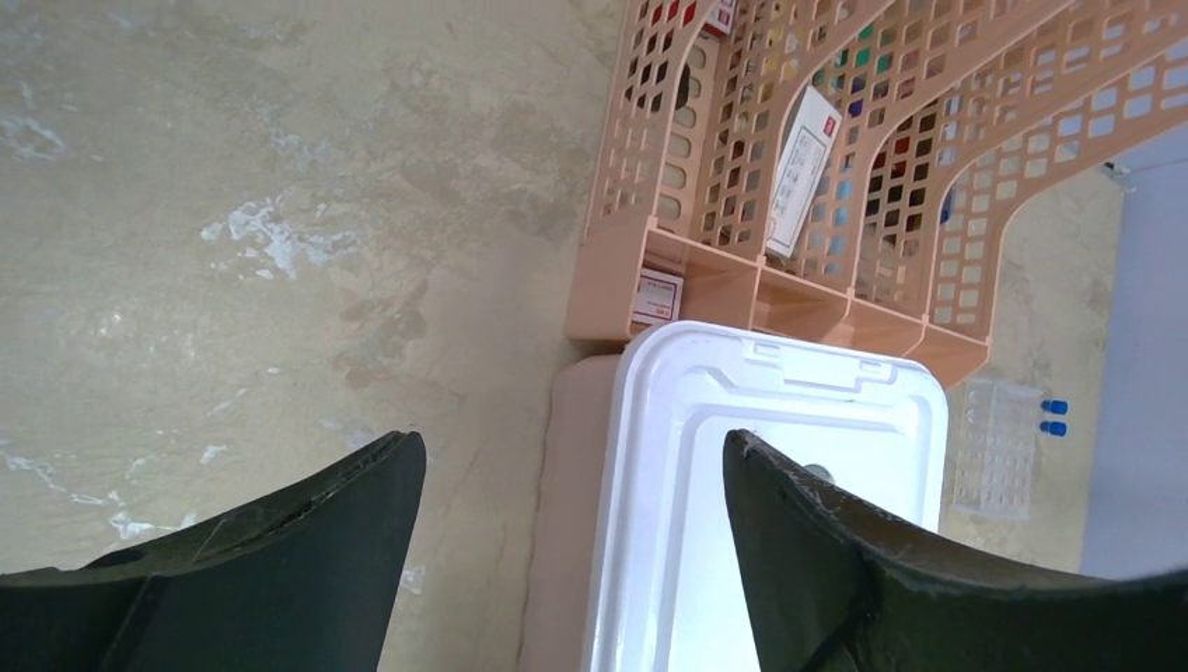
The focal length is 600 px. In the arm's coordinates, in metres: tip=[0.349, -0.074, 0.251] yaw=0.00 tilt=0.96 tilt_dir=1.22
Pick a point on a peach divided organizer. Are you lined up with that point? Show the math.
Peach divided organizer: at (992, 94)
Spot straight below the gripper: (408, 399)
Gap right in the image ≈ 0.374 m
Gap up in the image ≈ 0.216 m
Image right, in the arm's axes = (cos(yaw), sin(yaw)) = (cos(0.00), sin(0.00)) = (1.000, 0.000)
Image up, in the arm's axes = (-sin(yaw), cos(yaw)) = (0.000, 1.000)
Move = gap right × image right + gap up × image up = 0.374 × (1.000, 0.000) + 0.216 × (0.000, 1.000) = (0.374, 0.216) m
New position = tip + move = (0.349, -0.074) + (0.374, 0.216) = (0.723, 0.142) m
Length of the move = √(0.374² + 0.216²) = 0.432 m
Lined up (within 0.02 m)? 0.432 ≥ 0.02, so no
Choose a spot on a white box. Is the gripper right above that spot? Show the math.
White box: at (814, 126)
Spot straight below the gripper: (408, 399)
Gap right in the image ≈ 0.259 m
Gap up in the image ≈ 0.190 m
Image right, in the arm's axes = (cos(yaw), sin(yaw)) = (cos(0.00), sin(0.00)) = (1.000, 0.000)
Image up, in the arm's axes = (-sin(yaw), cos(yaw)) = (0.000, 1.000)
Move = gap right × image right + gap up × image up = 0.259 × (1.000, 0.000) + 0.190 × (0.000, 1.000) = (0.259, 0.190) m
New position = tip + move = (0.349, -0.074) + (0.259, 0.190) = (0.608, 0.116) m
Length of the move = √(0.259² + 0.190²) = 0.321 m
Lined up (within 0.02 m)? 0.321 ≥ 0.02, so no
